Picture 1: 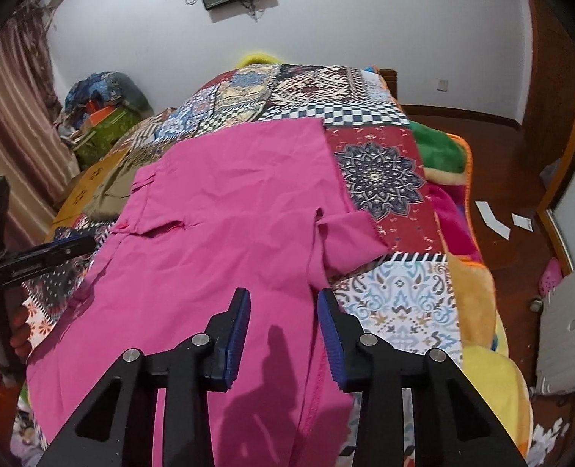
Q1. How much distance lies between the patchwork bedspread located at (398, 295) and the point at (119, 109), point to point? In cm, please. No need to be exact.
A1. 194

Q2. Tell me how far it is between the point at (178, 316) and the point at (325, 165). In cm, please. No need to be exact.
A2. 22

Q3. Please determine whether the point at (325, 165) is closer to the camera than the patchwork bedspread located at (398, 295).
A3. No.

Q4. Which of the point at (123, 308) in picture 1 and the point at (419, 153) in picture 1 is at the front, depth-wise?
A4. point at (123, 308) in picture 1

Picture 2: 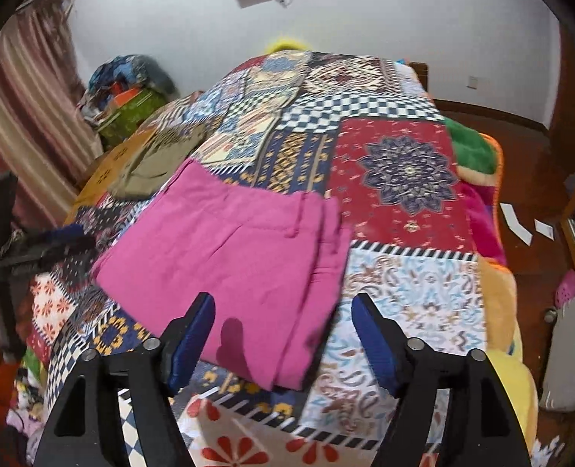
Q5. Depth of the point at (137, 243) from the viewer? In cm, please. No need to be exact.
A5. 21

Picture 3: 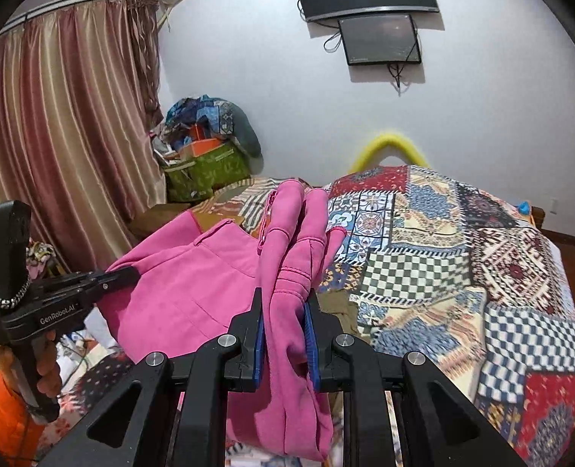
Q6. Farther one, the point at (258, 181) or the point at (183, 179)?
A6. point at (183, 179)

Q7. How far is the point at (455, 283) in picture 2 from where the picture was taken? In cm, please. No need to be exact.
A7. 15

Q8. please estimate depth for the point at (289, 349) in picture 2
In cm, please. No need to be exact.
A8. 14

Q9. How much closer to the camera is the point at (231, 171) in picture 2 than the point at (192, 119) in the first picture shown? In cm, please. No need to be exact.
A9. 27

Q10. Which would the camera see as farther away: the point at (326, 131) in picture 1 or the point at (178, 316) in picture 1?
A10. point at (326, 131) in picture 1

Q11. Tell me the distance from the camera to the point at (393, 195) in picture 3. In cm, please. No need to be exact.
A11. 50

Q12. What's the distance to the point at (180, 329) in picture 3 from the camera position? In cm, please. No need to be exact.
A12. 15

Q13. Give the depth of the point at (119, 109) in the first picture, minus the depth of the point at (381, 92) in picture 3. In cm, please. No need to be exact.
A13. 18

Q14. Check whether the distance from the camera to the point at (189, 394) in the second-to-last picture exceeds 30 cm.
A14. No.

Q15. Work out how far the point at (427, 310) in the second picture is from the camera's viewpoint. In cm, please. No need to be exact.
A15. 15

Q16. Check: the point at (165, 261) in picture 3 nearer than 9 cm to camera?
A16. No.

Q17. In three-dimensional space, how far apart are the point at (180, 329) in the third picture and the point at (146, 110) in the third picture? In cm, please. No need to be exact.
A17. 198

